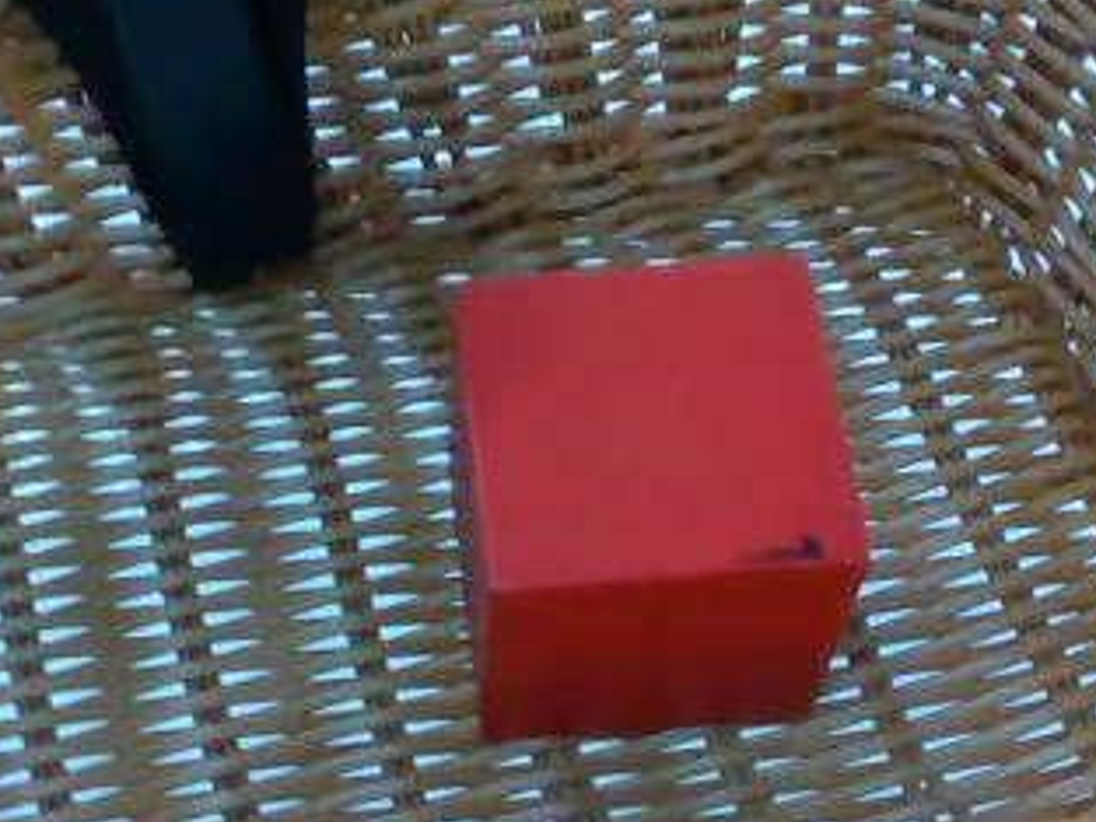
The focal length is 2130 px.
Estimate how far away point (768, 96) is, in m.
0.386
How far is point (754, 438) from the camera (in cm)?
30.4
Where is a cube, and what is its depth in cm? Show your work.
Position in the image: (656, 480)
Edges: (468, 514), (855, 481)
Apparent size = sqrt((855 - 468)**2 + (514 - 481)**2) = 388 px
True size ~ 5.5 cm
Depth = focal length * true size / apparent size = 2130 * 5.5 / 388 = 30.2 cm
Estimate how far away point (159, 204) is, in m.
0.344
